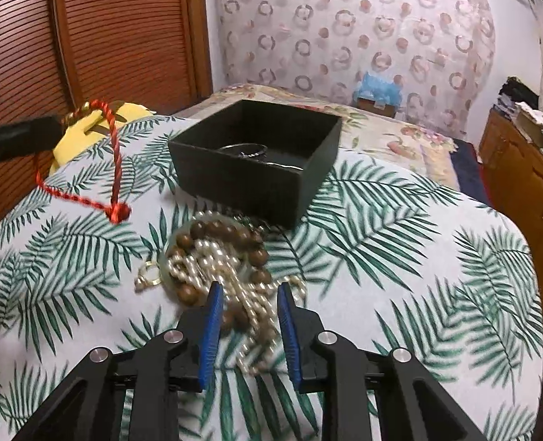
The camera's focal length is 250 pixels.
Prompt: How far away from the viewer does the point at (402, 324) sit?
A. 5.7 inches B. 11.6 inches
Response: A.

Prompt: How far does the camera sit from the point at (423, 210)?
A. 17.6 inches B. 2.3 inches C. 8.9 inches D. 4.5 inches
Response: C.

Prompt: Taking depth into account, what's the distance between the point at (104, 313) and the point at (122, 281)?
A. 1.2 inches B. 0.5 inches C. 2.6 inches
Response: A.

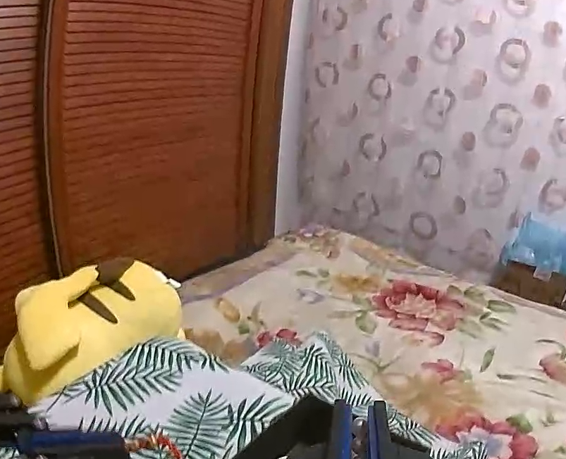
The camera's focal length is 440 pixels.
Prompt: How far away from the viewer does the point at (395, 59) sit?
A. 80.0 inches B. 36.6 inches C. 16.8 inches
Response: A.

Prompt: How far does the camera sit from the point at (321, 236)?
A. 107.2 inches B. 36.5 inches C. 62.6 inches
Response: C.

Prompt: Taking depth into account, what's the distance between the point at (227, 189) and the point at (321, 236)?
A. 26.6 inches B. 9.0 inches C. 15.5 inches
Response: C.

